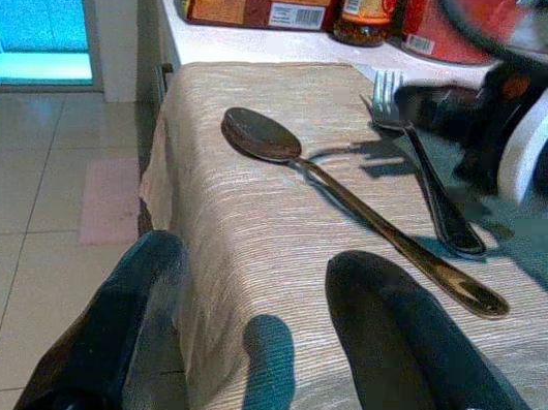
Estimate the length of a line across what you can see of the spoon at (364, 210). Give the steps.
Actual size ≈ 19.9 cm
Endpoints: (224, 113), (509, 310)
Size in the image = √((509 − 224)² + (310 − 113)²) = 346 px
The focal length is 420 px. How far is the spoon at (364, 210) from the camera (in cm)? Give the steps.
Distance from the camera = focal length × actual size / size in the image = 420 × 19.9 / 346 = 24.2 cm
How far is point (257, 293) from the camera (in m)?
0.178
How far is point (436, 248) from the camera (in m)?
0.207
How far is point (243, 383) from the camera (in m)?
0.157
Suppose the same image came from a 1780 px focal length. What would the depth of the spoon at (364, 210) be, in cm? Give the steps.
Distance from the camera = focal length × actual size / size in the image = 1780 × 19.9 / 346 = 102.4 cm
